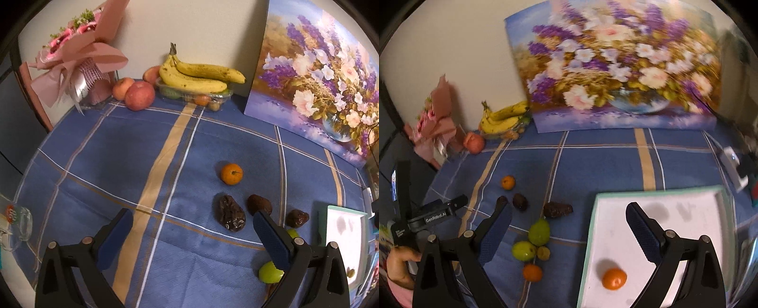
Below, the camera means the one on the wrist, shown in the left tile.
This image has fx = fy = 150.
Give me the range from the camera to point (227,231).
19.4cm

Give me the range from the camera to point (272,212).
20.9cm

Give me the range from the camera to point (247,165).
25.3cm

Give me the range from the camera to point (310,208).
21.0cm

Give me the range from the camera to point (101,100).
32.0cm

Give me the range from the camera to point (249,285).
14.7cm

